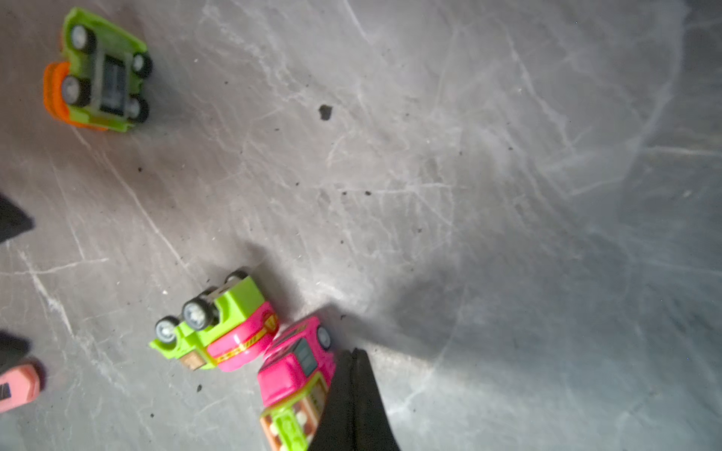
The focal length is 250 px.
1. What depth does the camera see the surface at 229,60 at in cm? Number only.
12.9
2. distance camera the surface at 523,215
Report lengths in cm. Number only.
10.3
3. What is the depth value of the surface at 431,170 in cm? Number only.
11.0
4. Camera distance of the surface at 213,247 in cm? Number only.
13.9
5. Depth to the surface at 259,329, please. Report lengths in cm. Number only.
11.3
